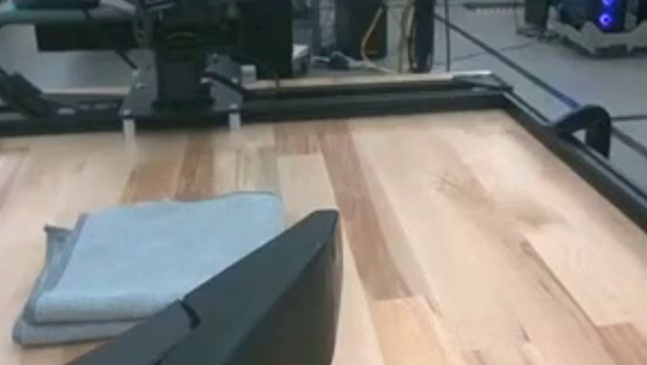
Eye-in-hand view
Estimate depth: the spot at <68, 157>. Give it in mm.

722 mm

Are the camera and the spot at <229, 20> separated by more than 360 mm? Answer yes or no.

yes

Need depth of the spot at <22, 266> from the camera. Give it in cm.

52 cm

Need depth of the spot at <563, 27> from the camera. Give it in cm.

481 cm

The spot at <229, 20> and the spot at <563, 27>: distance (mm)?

4523 mm

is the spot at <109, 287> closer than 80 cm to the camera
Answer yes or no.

yes

